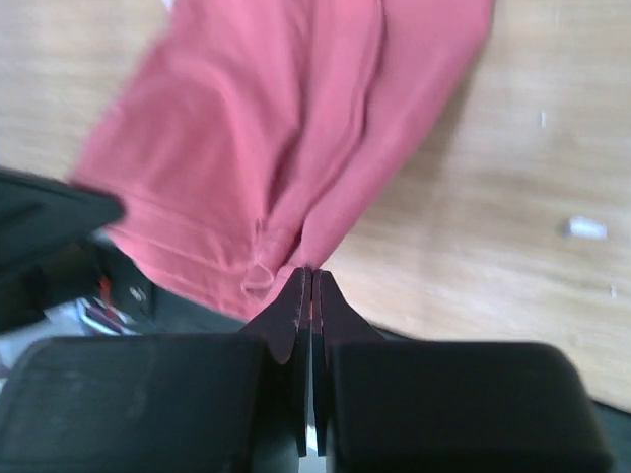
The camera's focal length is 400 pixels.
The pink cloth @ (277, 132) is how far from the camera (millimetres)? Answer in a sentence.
The pink cloth @ (277, 132) appears at a camera distance of 255 millimetres.
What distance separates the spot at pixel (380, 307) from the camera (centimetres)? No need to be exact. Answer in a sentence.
Seen from the camera, the spot at pixel (380, 307) lies at a depth of 28 centimetres.
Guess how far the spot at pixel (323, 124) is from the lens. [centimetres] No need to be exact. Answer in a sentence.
The estimated depth of the spot at pixel (323, 124) from the camera is 25 centimetres.
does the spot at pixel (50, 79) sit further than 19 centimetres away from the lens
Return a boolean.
True
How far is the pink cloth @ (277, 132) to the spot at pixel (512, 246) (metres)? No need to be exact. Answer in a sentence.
The distance separating the pink cloth @ (277, 132) and the spot at pixel (512, 246) is roughly 0.16 metres.
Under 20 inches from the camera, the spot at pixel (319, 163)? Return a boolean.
True
